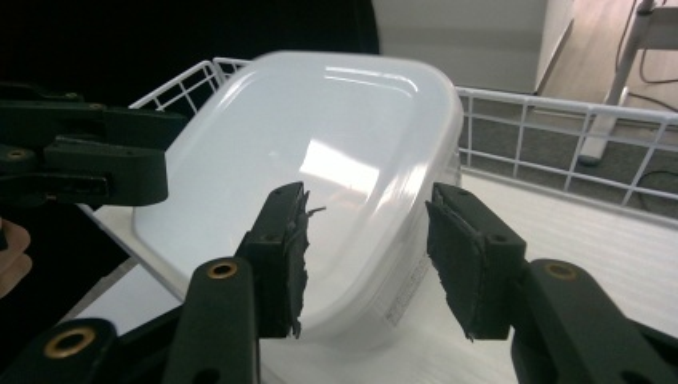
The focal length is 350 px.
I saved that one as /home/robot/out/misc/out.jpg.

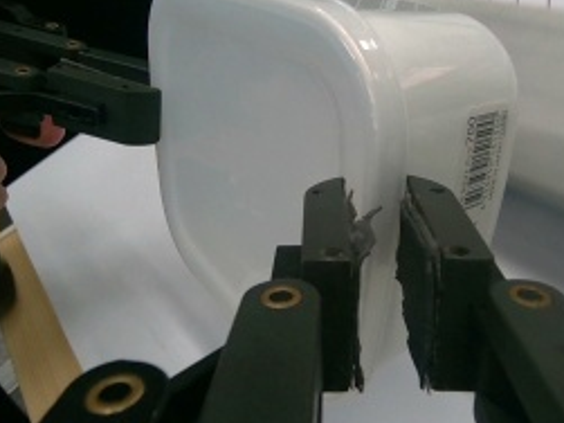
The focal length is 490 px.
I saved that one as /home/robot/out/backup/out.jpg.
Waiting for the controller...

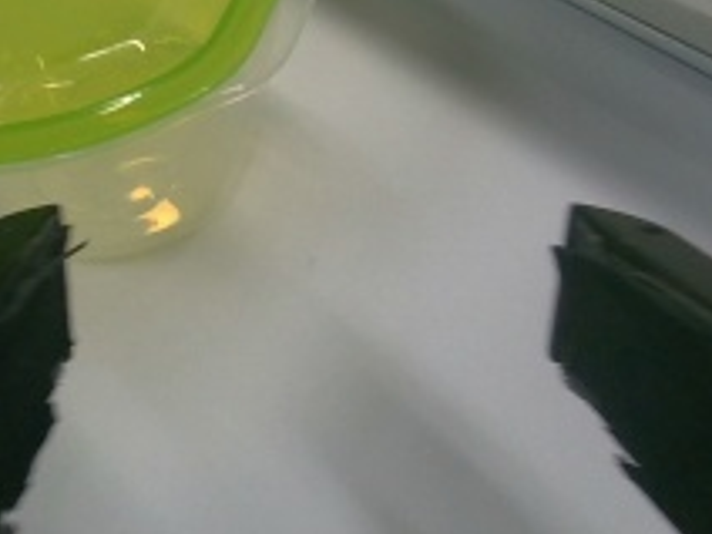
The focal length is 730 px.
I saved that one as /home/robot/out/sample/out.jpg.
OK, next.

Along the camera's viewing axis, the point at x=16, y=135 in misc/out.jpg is 16 cm out.
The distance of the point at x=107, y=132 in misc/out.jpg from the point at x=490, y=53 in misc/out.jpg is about 167 cm.
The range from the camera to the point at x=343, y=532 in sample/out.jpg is 14 cm.
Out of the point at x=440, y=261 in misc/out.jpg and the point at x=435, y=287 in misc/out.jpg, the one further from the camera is the point at x=435, y=287 in misc/out.jpg.
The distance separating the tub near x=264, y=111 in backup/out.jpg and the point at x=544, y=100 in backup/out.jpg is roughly 20 cm.
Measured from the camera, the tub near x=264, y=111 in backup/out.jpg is 16 cm away.
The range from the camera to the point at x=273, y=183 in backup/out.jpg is 17 cm.
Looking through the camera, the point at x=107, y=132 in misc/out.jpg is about 18 cm away.
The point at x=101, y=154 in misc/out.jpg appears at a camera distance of 13 cm.
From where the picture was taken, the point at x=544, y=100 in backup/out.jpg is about 27 cm away.
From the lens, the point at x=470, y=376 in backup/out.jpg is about 8 cm away.
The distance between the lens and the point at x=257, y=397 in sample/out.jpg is 15 cm.
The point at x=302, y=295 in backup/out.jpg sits 7 cm from the camera.
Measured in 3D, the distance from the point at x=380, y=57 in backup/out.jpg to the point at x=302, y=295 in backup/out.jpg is 6 cm.
